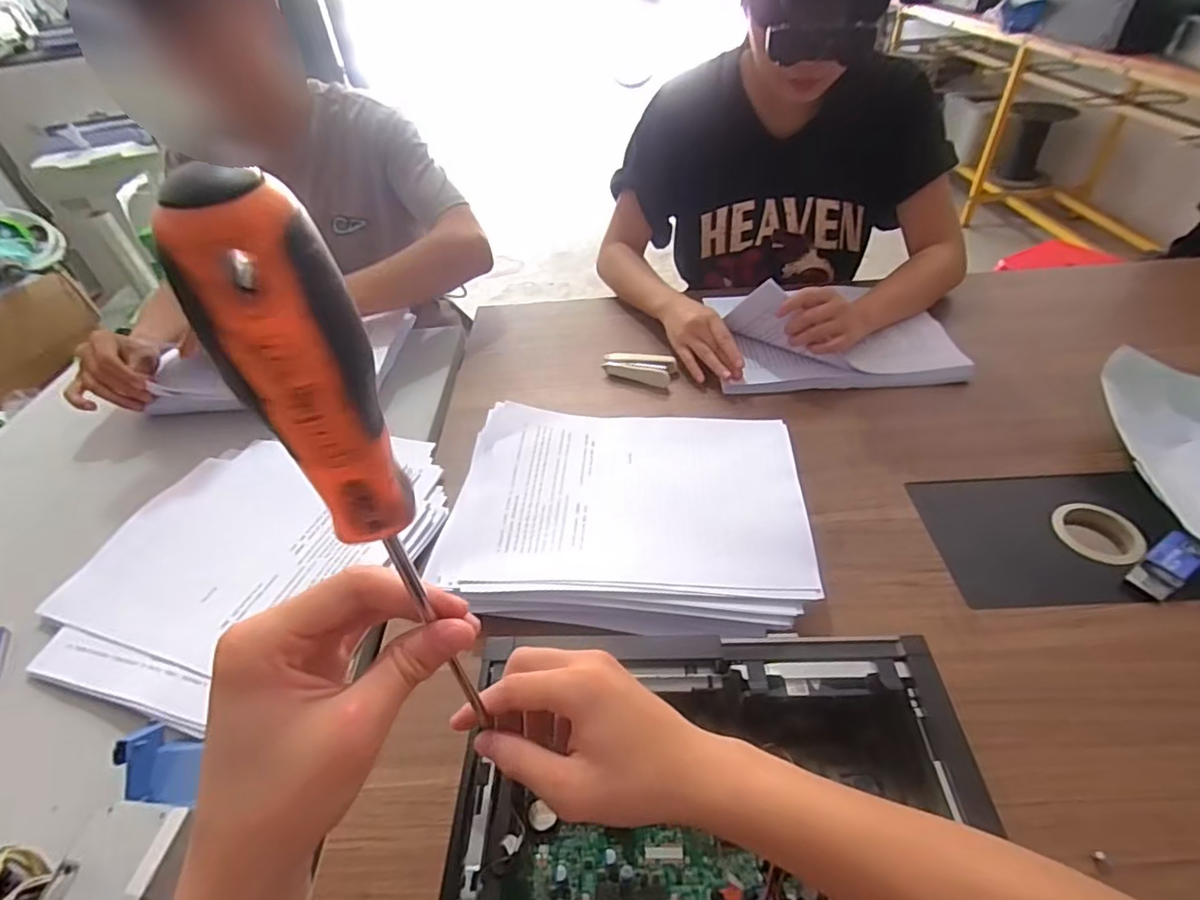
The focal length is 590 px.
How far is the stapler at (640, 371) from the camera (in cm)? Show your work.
Edge pixels: (602, 367), (677, 374)
Real size ≈ 9.7 cm
Size in the image = √((677 − 602)² + (374 − 367)²) = 75 px
Depth = focal length × real size ÷ size in the image = 590 × 9.7 ÷ 75 = 76.3 cm
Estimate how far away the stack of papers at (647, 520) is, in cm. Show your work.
Edge pixels: (425, 567), (824, 592)
Real size ≈ 37.9 cm
Size in the image = √((824 − 425)² + (592 − 567)²) = 400 px
Depth = focal length × real size ÷ size in the image = 590 × 37.9 ÷ 400 = 55.9 cm
